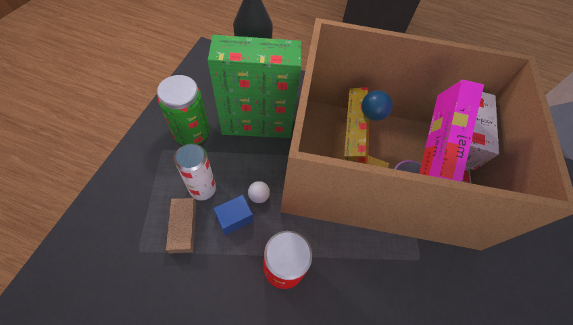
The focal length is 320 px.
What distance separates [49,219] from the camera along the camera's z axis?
1.48 meters

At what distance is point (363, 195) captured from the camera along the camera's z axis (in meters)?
0.50

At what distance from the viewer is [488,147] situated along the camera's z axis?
56.6cm

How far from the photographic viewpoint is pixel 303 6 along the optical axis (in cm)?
234.8

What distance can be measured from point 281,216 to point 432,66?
41.4 centimetres

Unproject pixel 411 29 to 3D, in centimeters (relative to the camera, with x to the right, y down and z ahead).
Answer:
(90.9, -96.3, 230.8)

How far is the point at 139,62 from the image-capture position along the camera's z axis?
1975 mm

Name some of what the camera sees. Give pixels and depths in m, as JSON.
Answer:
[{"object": "ball", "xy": [376, 105], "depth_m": 0.573}, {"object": "block", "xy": [234, 214], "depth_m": 0.577}, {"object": "box", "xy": [181, 225], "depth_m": 0.578}]

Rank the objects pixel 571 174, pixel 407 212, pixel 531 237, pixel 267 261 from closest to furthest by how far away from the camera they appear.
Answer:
1. pixel 267 261
2. pixel 407 212
3. pixel 531 237
4. pixel 571 174

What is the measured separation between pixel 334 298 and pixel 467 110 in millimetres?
383

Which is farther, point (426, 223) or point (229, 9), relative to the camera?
point (229, 9)

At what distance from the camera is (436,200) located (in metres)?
0.47

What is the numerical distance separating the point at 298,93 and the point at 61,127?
61.20 inches

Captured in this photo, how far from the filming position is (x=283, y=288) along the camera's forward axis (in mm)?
549

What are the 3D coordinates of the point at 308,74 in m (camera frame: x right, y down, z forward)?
(0.036, -0.141, 0.515)

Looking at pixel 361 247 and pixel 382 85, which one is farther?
pixel 382 85

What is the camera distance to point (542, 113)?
0.51m

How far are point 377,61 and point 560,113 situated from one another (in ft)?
4.18
